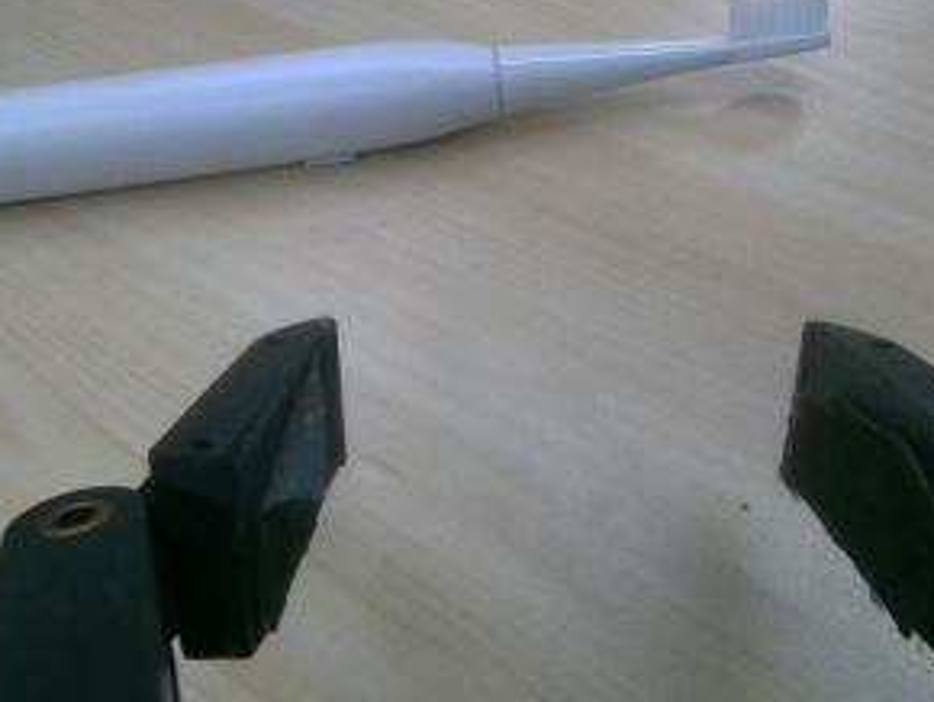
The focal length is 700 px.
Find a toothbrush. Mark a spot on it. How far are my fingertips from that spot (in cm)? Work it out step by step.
Where the fingertips would meet: at (556, 369), depth ≈ 11.2 cm
Toothbrush: at (207, 114), depth ≈ 16.0 cm
Forward = object depth - fingertip depth = 16.0 - 11.2 = 4.8 cm
Right of the fingertips ≈ -7.6 cm
Down from the fingertips ≈ -5.5 cm
Straight-line distance = √(forward² + right² + down²) = √(4.8² + (-7.6)² + (-5.5)²) = 10.5 cm
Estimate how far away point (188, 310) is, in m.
0.15
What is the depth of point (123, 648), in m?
0.05
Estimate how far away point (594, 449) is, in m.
0.13
